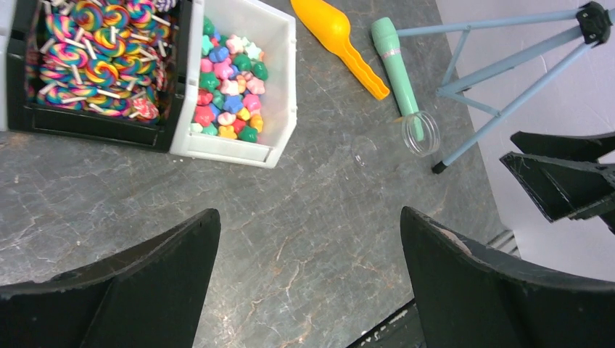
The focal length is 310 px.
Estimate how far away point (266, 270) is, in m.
0.381
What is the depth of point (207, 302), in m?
0.334
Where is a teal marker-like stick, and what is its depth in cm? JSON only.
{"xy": [385, 38], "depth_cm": 56.5}
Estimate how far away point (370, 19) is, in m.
0.608
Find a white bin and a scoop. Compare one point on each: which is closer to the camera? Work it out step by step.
White bin: at (249, 18), depth ≈ 36.7 cm
Scoop: at (325, 21), depth ≈ 48.5 cm
Comparison: 36.7 < 48.5
Closer to the camera: white bin
